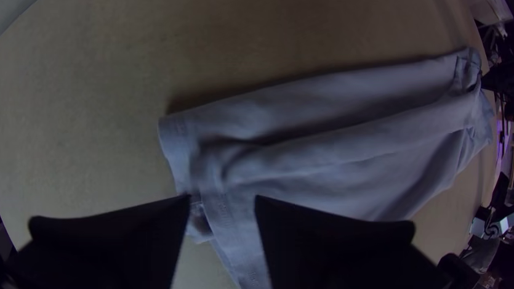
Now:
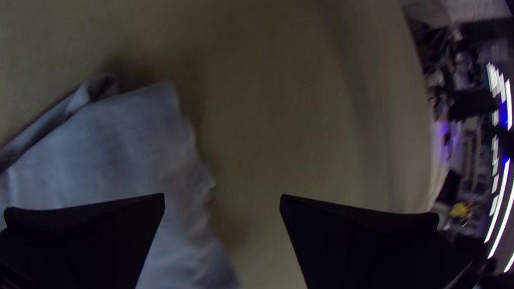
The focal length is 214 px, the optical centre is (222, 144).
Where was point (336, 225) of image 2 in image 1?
on the gripper
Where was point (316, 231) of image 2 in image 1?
on the gripper
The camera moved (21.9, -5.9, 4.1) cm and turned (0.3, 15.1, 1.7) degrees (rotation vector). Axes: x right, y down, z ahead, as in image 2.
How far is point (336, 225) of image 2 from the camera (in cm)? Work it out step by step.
In image 1: it moves with the camera, so can't triangulate
Estimated depth ≈ 6.2 cm
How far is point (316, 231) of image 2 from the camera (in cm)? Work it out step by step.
In image 1: it moves with the camera, so can't triangulate
Estimated depth ≈ 7.4 cm
